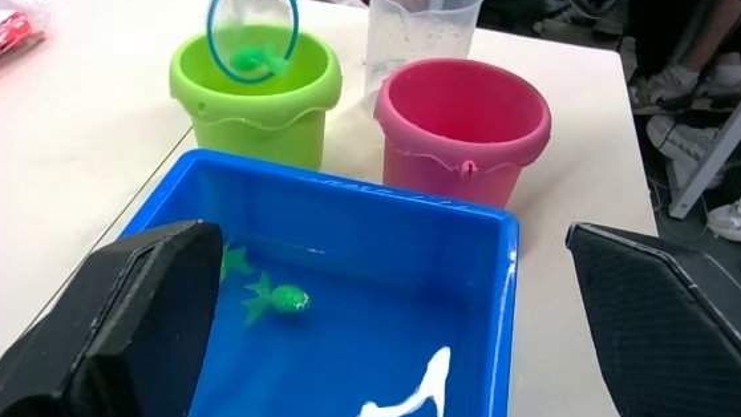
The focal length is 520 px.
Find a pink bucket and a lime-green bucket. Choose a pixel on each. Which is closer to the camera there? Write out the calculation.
Pink bucket: pixel (464, 121), depth ≈ 39.6 cm
Lime-green bucket: pixel (271, 120), depth ≈ 32.0 cm
Compare the depths: 32.0 < 39.6
Closer: lime-green bucket
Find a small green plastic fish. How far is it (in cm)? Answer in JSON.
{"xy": [286, 299], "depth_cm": 30.0}
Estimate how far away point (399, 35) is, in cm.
44.3
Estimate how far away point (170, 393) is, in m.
0.071
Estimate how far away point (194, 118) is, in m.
0.339
